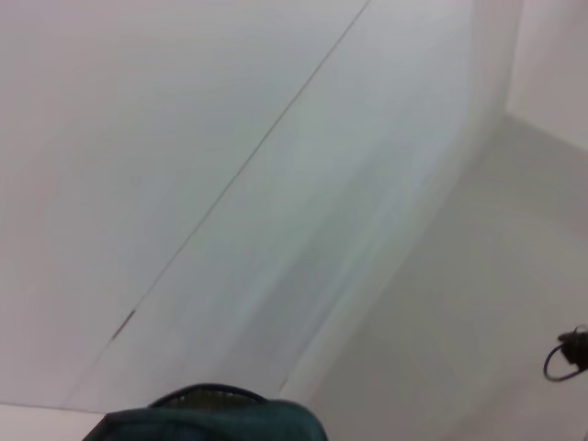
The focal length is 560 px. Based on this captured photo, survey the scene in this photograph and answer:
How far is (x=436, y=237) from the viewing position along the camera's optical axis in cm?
160.9

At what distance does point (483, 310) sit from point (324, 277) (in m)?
0.635

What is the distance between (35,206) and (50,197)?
14 mm

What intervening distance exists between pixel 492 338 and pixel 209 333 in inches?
37.52

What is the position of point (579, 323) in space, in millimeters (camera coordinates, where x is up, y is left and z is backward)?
(-268, -774, -1504)

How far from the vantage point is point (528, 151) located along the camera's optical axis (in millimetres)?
1643

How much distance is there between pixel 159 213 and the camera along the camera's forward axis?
1.996 feet

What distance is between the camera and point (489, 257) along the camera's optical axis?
158.0cm

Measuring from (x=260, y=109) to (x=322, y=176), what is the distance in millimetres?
246

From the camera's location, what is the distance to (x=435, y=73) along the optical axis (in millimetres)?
1009

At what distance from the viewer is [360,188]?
3.370 feet

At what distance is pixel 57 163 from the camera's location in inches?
18.43

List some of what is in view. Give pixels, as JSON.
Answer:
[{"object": "bag", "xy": [211, 418]}]

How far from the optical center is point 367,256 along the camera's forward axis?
4.194ft

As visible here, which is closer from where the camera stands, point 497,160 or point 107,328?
point 107,328

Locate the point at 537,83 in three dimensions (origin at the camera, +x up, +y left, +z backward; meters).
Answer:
(0.385, -0.686, -1.554)

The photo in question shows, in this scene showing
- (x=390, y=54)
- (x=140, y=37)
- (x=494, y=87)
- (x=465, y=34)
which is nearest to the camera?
(x=140, y=37)

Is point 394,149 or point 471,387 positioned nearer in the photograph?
point 394,149
